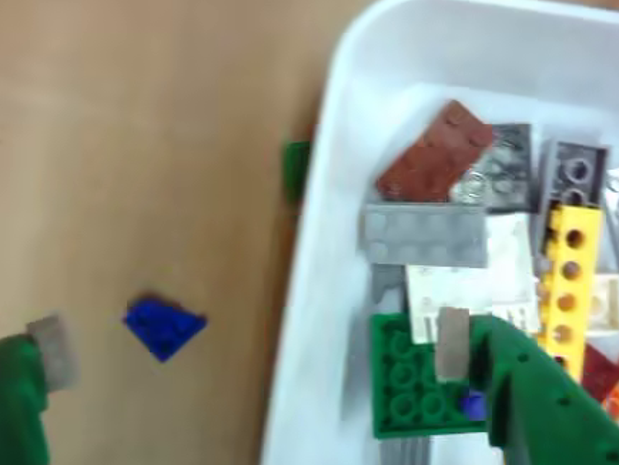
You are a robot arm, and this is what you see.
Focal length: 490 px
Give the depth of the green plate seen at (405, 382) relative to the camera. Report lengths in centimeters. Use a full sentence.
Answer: The distance between the lens and the green plate seen at (405, 382) is 17 cm.
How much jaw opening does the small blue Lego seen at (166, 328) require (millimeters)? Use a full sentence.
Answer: In reality, the small blue Lego seen at (166, 328) is 25 mm wide.
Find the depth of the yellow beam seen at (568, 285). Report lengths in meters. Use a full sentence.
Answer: The range from the camera to the yellow beam seen at (568, 285) is 0.17 m.
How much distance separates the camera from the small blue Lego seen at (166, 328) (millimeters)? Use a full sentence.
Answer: The camera is separated from the small blue Lego seen at (166, 328) by 185 mm.
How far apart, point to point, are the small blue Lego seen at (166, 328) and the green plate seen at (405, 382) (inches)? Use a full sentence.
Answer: The direct distance between the small blue Lego seen at (166, 328) and the green plate seen at (405, 382) works out to 4 in.
